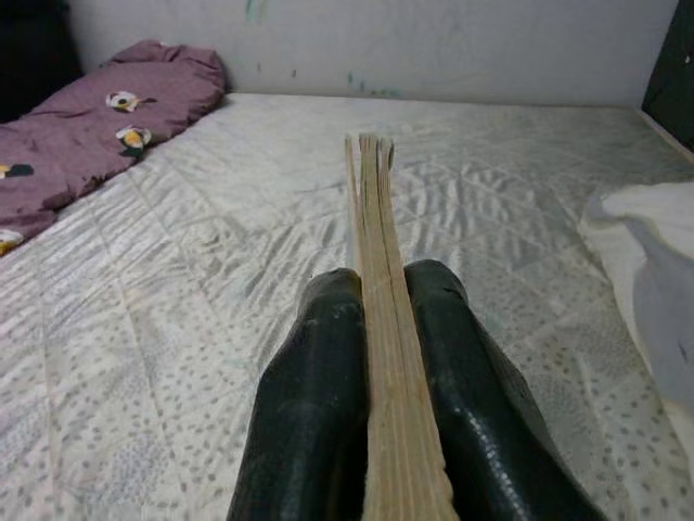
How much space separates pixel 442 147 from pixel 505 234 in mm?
396

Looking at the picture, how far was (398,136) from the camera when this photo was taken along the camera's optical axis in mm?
1111

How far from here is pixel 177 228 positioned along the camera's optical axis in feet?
2.508

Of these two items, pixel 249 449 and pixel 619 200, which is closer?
pixel 249 449

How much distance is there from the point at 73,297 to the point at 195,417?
302 millimetres

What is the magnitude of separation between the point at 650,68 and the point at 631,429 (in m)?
1.150

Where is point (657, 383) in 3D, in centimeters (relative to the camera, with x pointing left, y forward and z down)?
(-31.1, 44.1, 12.3)

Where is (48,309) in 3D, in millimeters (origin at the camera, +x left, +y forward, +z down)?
(402, 595, 67)

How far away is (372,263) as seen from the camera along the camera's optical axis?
0.298 ft

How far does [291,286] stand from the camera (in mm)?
622

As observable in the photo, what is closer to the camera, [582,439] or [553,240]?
[582,439]

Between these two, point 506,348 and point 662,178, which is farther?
point 662,178

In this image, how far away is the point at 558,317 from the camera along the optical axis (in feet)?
1.848

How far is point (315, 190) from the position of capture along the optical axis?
0.870 m

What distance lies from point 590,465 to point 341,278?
0.430 meters

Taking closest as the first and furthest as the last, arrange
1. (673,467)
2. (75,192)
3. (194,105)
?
1. (673,467)
2. (75,192)
3. (194,105)

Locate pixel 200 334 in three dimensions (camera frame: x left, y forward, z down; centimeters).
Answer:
(18.2, 54.6, 9.2)

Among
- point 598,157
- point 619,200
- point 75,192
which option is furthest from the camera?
point 598,157

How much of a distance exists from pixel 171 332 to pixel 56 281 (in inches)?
9.30

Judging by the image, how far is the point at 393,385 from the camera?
0.063 meters

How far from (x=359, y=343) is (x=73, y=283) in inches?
27.56

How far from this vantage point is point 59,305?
603mm

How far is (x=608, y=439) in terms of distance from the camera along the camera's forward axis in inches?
16.84
